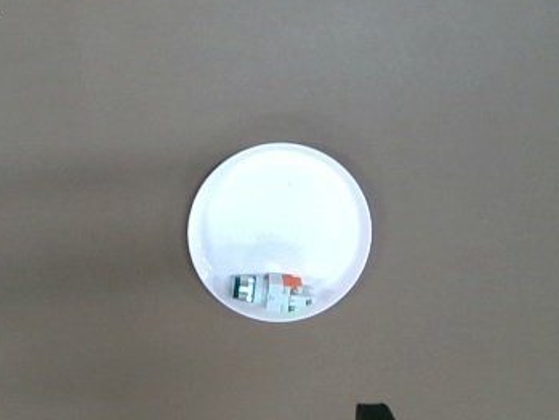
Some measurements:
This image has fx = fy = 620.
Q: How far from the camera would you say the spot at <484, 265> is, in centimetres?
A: 66.9 centimetres
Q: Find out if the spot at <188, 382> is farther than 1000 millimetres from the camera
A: no
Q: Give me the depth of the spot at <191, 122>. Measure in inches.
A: 24.4 inches
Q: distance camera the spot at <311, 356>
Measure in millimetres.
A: 676 millimetres
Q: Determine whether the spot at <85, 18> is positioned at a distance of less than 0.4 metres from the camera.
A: no
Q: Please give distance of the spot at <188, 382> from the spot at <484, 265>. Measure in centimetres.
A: 33.7 centimetres
